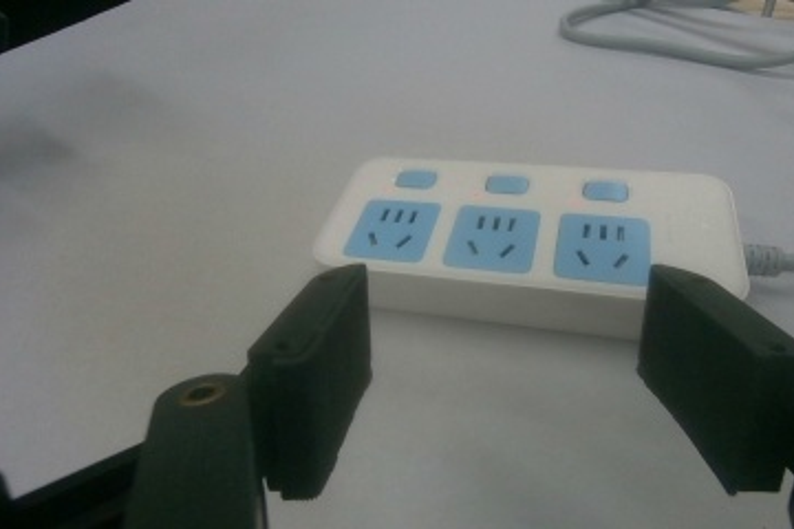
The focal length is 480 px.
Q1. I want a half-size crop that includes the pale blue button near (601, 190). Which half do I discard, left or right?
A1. Left

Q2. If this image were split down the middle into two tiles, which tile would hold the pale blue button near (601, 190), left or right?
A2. Right

